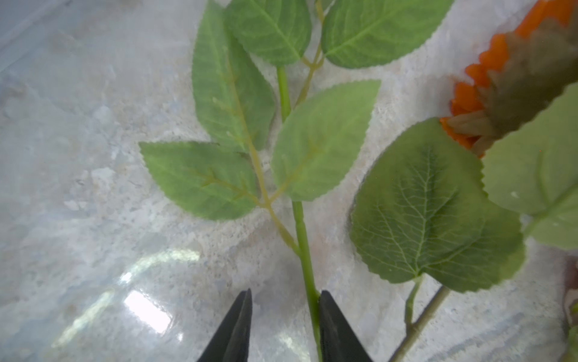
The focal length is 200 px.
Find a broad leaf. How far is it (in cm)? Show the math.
Location: (428, 224)
Edge pixels: (369, 268), (481, 187)
Span in the image = sqrt((481 - 369)^2 + (268 - 187)^2) = 138 px
True span ≈ 6.7 cm
Depth = focal length * true span / span in the image = 200 * 6.7 / 138 = 9.7 cm
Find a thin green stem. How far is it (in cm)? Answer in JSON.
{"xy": [428, 313], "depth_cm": 12.2}
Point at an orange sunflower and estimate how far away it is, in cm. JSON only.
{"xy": [524, 71], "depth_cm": 10.6}
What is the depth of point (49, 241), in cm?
8.6
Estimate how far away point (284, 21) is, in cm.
8.6
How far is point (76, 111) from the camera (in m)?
0.088
